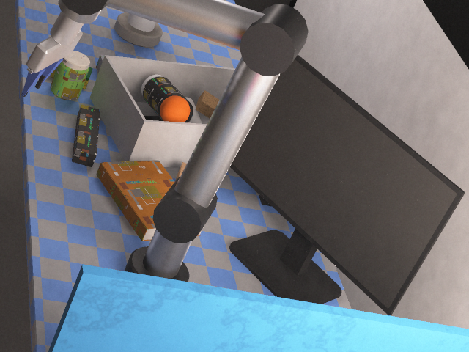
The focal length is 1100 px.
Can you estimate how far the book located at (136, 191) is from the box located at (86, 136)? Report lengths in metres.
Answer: roughly 0.19 metres
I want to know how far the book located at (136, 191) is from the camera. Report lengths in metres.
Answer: roughly 2.31 metres
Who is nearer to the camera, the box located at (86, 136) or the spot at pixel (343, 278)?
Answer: the box located at (86, 136)
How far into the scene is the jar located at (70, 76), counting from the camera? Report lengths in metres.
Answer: roughly 2.51 metres
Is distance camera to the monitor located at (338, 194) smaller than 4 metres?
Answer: yep
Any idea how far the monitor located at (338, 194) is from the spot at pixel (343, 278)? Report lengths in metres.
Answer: roughly 0.65 metres
